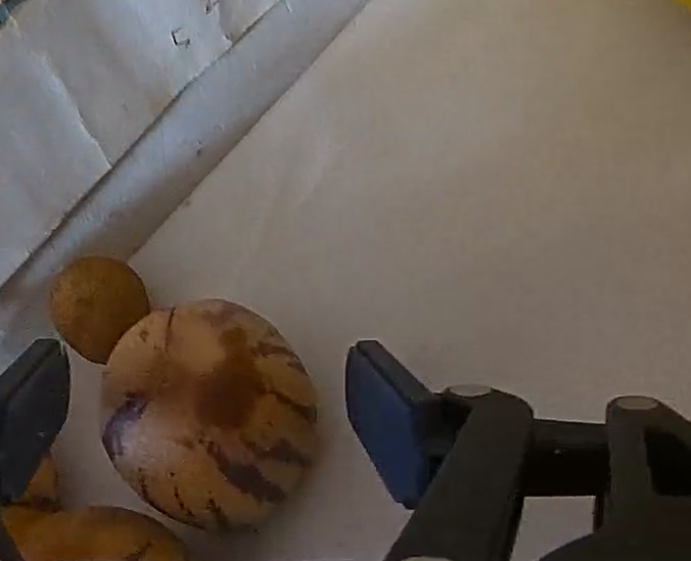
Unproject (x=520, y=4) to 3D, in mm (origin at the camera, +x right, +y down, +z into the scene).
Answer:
(55, -80, 216)

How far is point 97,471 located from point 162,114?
0.359ft

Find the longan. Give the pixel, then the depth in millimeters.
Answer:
(97, 304), 198 millimeters

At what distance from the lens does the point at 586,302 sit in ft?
0.627

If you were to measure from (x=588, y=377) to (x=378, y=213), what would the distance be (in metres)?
0.072

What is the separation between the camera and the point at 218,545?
18.8 cm

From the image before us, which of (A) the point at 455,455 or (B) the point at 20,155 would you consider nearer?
(A) the point at 455,455

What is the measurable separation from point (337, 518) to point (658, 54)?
0.507 feet

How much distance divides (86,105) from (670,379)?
0.567ft

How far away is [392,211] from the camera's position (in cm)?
20.7

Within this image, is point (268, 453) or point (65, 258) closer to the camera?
point (268, 453)

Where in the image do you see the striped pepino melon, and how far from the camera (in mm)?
[210,416], 159 mm

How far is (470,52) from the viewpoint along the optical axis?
0.708 feet

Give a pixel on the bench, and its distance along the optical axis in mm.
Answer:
(555, 186), 200 mm

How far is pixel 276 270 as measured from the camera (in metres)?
0.209

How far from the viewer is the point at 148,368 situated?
0.531 ft

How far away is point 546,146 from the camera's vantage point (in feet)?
0.669

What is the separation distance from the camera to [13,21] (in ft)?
0.539

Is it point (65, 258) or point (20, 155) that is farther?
point (65, 258)

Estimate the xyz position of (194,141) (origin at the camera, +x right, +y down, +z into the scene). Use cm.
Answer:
(-4.5, -4.2, 22.4)
